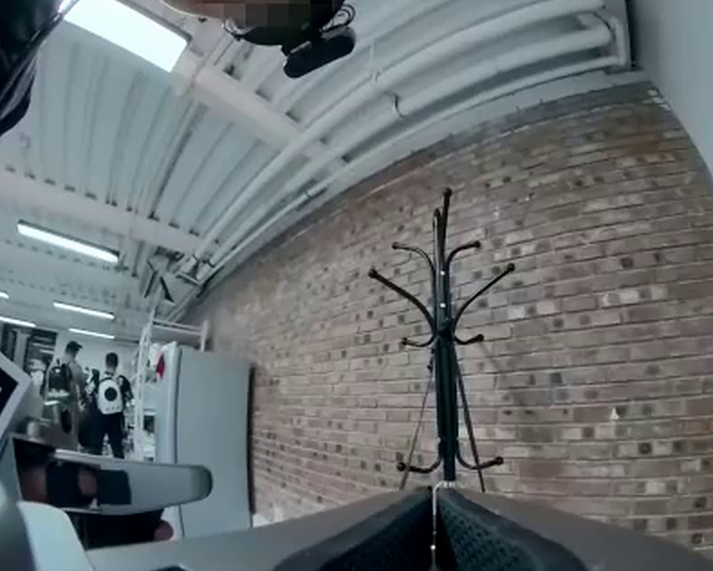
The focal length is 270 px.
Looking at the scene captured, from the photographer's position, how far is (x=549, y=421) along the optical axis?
60.8 centimetres

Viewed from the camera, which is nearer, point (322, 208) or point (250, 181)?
point (322, 208)

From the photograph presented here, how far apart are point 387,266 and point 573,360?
3.012ft

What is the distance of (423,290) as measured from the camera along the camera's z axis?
1.13m

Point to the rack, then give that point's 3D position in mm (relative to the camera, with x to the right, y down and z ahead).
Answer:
[443, 338], at (216, 131, 653)

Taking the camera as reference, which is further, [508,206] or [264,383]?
[264,383]

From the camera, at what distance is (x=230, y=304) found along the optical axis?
9.076 feet

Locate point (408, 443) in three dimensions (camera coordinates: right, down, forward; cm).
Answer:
(18.2, 61.1, 92.9)

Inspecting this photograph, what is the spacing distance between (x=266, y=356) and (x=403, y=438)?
4.161 ft

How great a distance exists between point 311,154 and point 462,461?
178.7 cm

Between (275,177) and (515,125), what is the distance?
1524 mm

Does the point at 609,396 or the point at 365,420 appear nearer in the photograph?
the point at 609,396

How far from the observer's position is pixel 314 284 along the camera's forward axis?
5.682ft

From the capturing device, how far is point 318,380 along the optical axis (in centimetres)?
142.9

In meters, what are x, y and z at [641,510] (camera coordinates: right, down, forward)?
(0.754, 0.588, 0.305)

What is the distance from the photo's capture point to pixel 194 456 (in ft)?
4.79

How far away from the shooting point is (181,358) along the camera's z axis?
1636 millimetres

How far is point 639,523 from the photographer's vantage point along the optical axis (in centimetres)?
29.1
